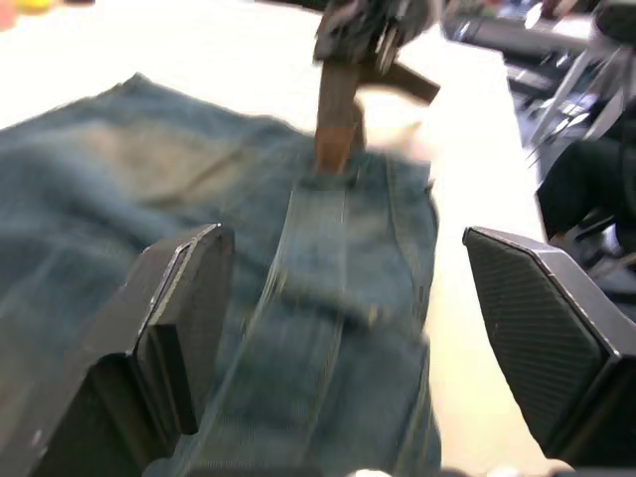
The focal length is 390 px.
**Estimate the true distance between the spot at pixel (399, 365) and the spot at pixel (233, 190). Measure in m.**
0.189 meters

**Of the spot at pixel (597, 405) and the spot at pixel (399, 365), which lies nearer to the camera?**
the spot at pixel (597, 405)

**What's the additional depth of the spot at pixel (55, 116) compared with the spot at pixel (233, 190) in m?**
0.059 meters

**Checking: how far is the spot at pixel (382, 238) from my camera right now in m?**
0.272 meters

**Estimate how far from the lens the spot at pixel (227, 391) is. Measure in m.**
0.175 meters

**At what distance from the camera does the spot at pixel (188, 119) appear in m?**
0.394 meters

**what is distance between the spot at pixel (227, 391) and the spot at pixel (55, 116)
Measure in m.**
0.341 meters

